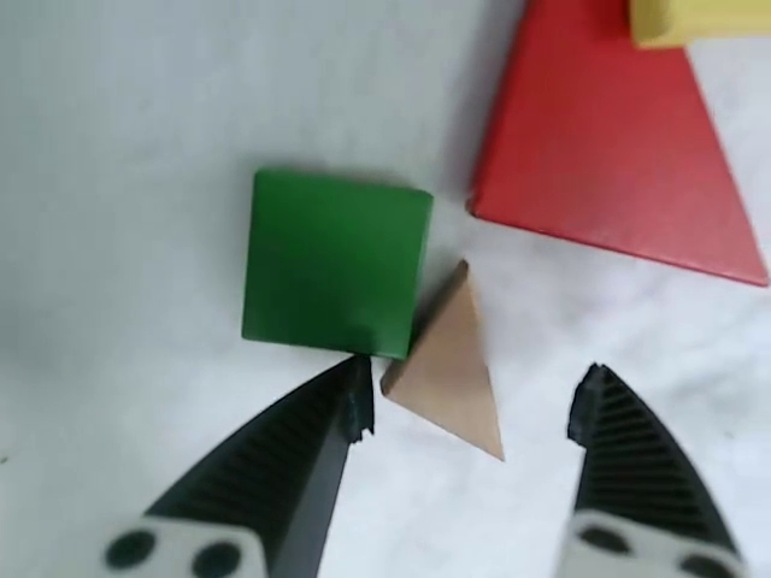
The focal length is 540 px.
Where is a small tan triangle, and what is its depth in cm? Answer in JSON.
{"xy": [449, 366], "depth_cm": 11.9}
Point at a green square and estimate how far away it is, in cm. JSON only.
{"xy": [334, 261], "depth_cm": 10.6}
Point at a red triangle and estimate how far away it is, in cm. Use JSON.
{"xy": [607, 157], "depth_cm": 10.4}
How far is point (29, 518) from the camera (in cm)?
13.4
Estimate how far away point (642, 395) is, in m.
0.13
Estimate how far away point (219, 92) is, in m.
0.10
